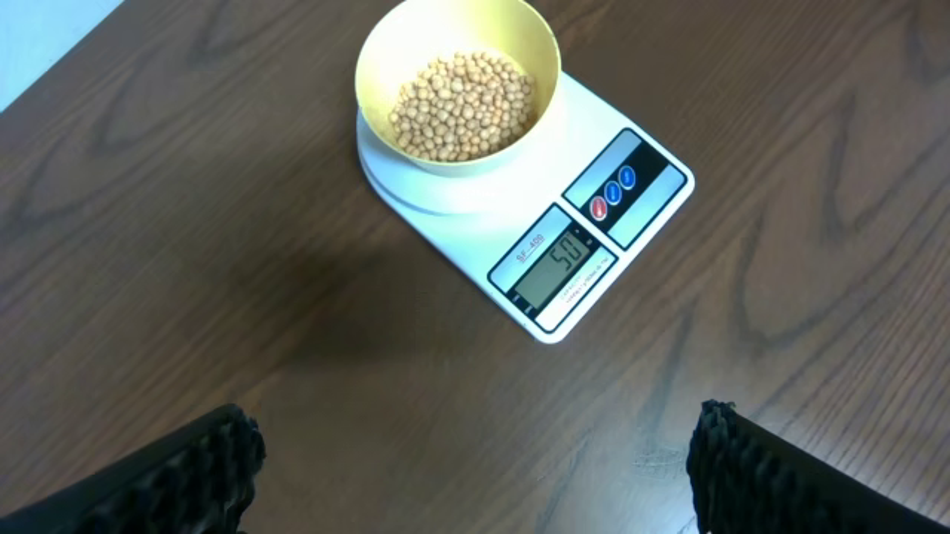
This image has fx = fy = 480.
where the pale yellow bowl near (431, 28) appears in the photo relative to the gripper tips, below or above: above
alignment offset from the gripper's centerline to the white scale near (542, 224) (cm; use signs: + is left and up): -4, -4
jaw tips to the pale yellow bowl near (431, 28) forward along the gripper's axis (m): 0.27
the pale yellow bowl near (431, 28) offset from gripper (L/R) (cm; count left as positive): 3
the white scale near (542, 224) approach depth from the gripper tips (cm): 22
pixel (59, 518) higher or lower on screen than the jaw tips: lower
